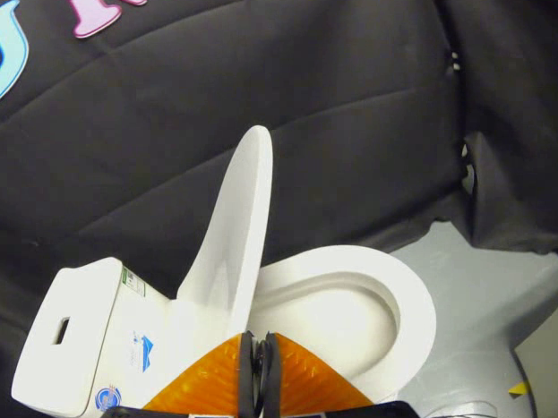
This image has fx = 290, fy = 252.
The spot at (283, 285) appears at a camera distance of 53.1 centimeters.
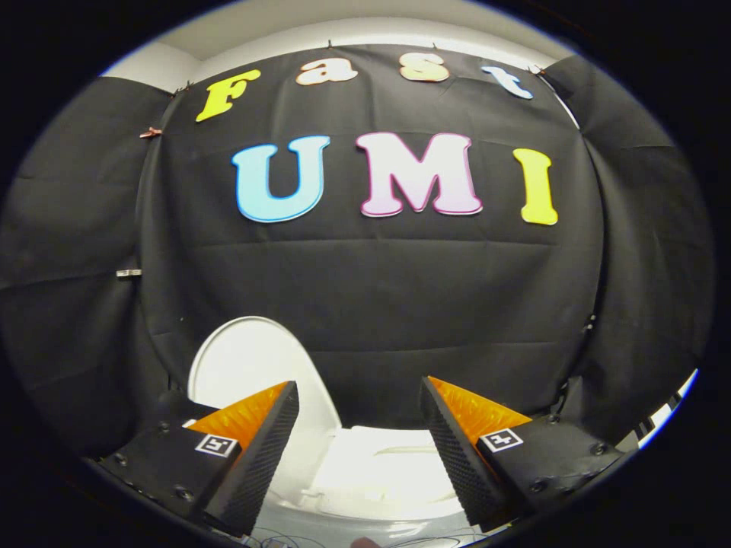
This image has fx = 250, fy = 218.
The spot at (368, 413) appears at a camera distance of 79.0 centimeters.
